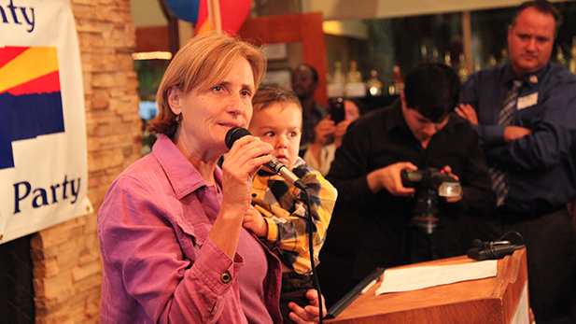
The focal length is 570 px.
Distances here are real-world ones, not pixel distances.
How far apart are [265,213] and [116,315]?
643 millimetres

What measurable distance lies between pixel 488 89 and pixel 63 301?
258cm

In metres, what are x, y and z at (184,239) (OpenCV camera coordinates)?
(-0.24, 0.18, 1.30)

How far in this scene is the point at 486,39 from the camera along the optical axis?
251 inches

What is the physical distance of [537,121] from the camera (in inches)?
123

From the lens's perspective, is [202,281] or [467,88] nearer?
[202,281]

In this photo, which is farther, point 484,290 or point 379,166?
point 379,166

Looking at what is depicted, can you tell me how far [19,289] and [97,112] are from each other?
913 mm

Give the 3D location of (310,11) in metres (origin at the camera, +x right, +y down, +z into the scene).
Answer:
(0.27, -1.79, 6.76)

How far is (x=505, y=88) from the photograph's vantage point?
333cm

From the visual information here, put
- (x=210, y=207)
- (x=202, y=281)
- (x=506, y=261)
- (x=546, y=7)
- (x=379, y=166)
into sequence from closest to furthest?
(x=202, y=281)
(x=210, y=207)
(x=506, y=261)
(x=379, y=166)
(x=546, y=7)

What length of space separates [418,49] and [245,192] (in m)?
5.87

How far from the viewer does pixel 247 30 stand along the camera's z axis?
21.4ft

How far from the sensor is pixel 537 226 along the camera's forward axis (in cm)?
315

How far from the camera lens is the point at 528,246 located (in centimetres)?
317

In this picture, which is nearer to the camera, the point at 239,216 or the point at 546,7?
the point at 239,216

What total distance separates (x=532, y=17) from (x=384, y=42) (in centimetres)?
366

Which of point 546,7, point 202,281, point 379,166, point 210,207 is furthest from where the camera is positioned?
point 546,7

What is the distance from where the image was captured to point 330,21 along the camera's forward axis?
22.1ft

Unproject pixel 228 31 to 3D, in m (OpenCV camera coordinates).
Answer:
(-0.31, -0.69, 2.98)

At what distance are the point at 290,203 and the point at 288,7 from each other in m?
5.42

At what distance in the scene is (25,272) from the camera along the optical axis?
2359mm

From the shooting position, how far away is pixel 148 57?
6.62 m
